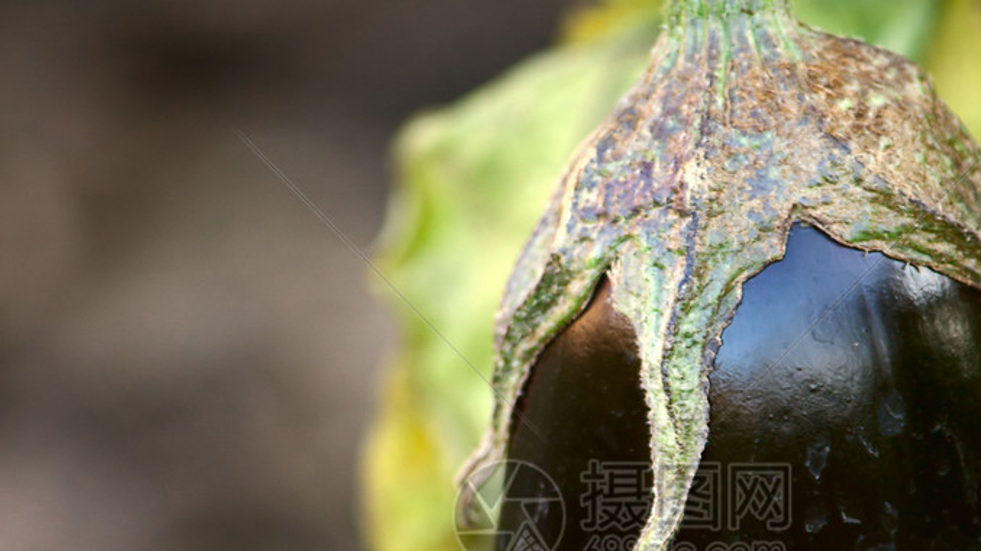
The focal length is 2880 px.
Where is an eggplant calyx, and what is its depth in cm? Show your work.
Pixel: (736, 215)
Edge pixels: (496, 367), (961, 125)
Span in pixels = sqrt((961 - 496)**2 + (367 - 125)**2) = 524 px
True span ~ 6.4 cm
Depth = focal length * true span / span in pixels = 2880 * 6.4 / 524 = 35.2 cm
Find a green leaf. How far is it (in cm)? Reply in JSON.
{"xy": [458, 302], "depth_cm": 49.8}
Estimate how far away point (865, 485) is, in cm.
34.6
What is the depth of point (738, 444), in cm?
34.2
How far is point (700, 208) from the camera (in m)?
0.346
